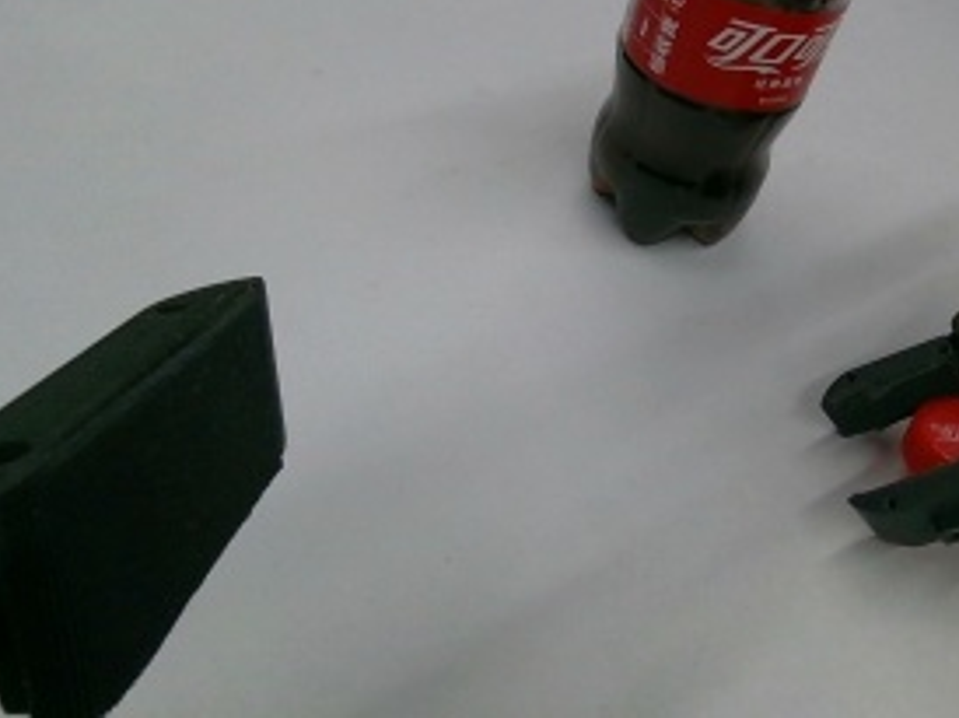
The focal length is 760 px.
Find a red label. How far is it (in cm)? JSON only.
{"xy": [726, 50], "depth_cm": 20.7}
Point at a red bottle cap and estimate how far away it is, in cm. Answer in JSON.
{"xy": [957, 429], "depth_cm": 21.1}
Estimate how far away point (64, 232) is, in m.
0.227
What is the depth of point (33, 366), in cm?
19.9
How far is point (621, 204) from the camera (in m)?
0.262
